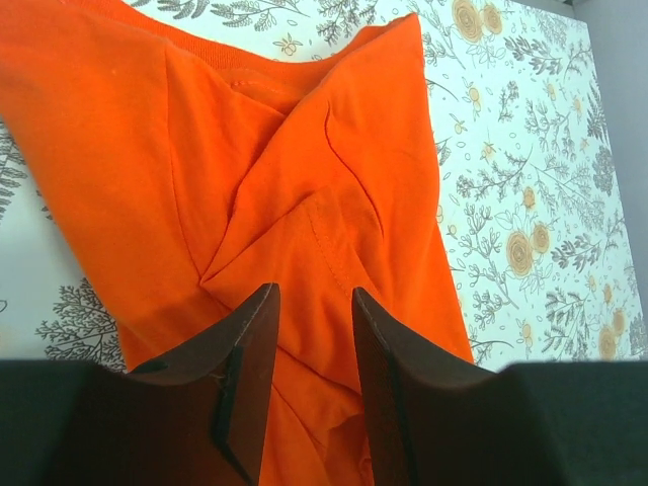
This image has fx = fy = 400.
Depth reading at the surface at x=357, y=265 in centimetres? Approximately 21.0 centimetres
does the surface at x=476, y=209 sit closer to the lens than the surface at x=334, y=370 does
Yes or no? No
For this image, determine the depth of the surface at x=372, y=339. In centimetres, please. Approximately 9.7 centimetres
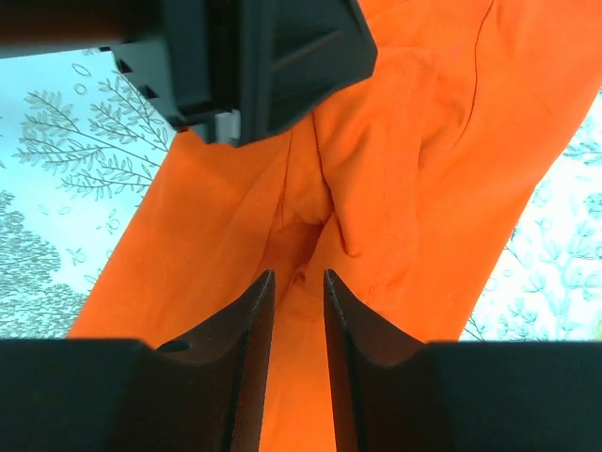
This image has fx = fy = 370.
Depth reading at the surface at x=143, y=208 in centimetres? Approximately 21.9 centimetres
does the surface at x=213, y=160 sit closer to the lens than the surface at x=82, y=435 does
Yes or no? No
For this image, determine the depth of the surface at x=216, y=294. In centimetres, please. Approximately 21.8 centimetres
